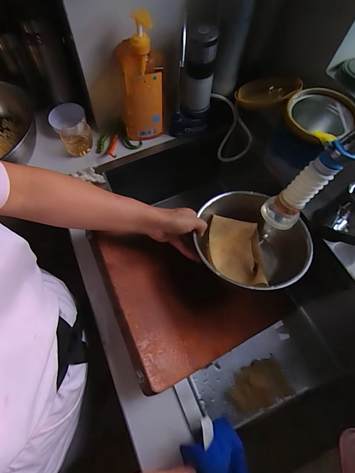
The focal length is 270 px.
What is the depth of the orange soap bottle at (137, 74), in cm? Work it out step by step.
Endpoints: (134, 10), (149, 139)
Actual size ≈ 27.3 cm
Size in the image = √((149 − 134)² + (139 − 10)²) = 130 px
Depth = focal length × actual size / size in the image = 270 × 27.3 / 130 = 56.7 cm
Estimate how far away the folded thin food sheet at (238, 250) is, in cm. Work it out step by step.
Endpoints: (238, 220), (238, 284)
Actual size ≈ 11.8 cm
Size in the image = 284 − 220 = 64 px
Depth = focal length × actual size / size in the image = 270 × 11.8 / 64 = 49.8 cm
